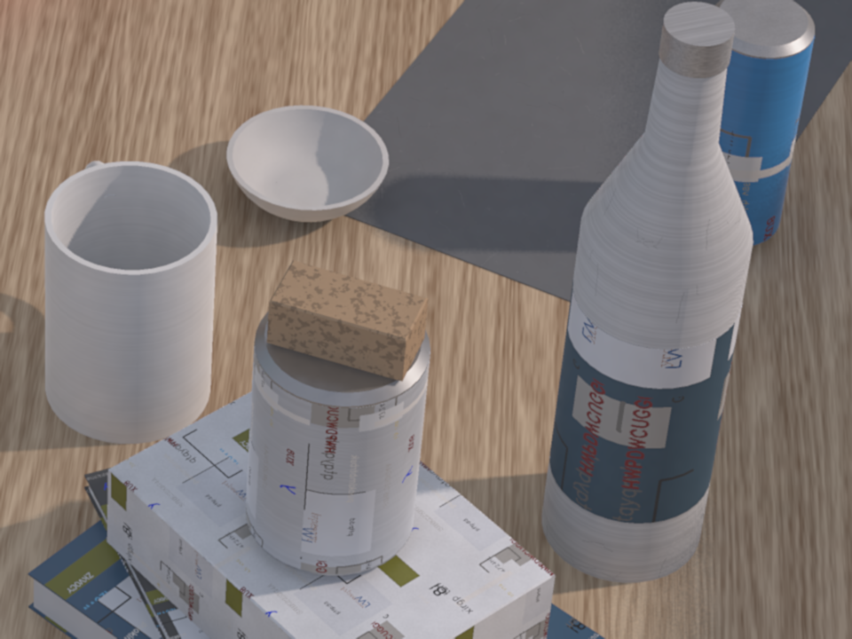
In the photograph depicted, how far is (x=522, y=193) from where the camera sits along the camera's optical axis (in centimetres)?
183.9

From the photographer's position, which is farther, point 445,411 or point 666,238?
point 445,411

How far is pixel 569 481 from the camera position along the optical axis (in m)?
1.616

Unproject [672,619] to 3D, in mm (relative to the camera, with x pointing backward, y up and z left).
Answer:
(-1625, -139, -114)

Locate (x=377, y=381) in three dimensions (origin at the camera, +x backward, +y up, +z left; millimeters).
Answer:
(-1453, -26, 20)

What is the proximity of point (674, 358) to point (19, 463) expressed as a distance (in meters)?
0.332

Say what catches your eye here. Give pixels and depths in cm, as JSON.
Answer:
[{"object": "bowl", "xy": [307, 161], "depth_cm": 183.9}, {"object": "bottle", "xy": [651, 327], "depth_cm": 153.0}]

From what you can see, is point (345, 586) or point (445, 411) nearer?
point (345, 586)

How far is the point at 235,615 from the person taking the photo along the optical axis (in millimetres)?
1524

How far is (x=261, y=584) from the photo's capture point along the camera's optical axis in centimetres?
151.4

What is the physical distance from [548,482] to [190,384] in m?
0.179

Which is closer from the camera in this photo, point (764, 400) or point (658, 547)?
point (658, 547)

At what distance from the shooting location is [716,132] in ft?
4.901

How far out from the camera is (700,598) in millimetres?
1636

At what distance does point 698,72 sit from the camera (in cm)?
146.3

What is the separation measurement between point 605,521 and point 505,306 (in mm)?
193

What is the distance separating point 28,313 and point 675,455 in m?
0.355

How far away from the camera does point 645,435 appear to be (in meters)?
1.574
